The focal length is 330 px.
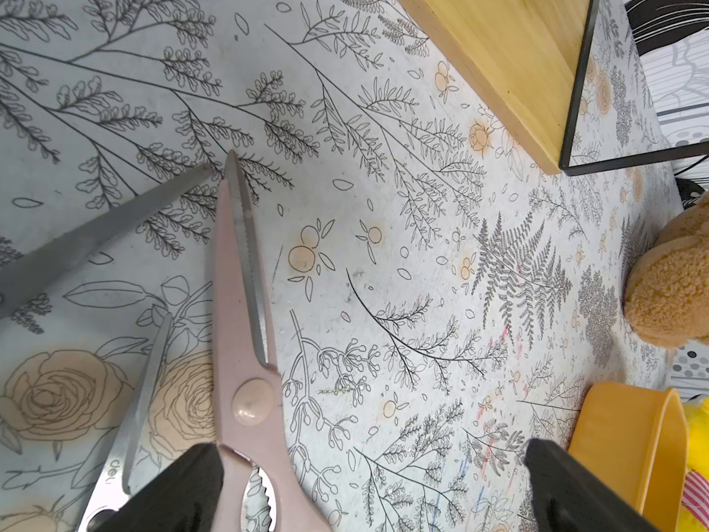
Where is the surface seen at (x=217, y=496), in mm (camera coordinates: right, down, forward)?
(-40, 64, 99)

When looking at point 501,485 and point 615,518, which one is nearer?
point 615,518

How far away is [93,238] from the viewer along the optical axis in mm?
104

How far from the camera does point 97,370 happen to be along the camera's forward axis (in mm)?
108

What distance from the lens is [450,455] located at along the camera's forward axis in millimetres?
214

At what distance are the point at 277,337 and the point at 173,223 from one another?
58 millimetres

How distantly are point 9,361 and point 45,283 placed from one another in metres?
0.02

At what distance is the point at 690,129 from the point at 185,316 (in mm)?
671

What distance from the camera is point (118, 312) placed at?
111 mm

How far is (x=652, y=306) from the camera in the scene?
0.36 metres

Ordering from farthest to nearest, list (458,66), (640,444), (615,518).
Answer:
1. (640,444)
2. (458,66)
3. (615,518)

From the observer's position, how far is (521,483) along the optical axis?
27.1 cm

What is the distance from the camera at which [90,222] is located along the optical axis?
10.3 centimetres

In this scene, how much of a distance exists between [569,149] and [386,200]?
0.19 m

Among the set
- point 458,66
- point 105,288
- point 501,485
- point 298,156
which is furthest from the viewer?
point 501,485

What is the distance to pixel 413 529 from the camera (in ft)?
0.64

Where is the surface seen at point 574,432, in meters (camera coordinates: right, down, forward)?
(0.220, 0.156, 0.322)

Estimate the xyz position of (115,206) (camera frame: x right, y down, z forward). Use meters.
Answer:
(-0.076, -0.018, 0.109)

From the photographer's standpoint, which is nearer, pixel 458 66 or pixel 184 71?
pixel 184 71

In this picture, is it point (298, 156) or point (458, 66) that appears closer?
point (298, 156)

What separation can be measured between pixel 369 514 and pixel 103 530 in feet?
0.47

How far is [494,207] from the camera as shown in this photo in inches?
9.02

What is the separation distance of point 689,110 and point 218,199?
2.052 ft
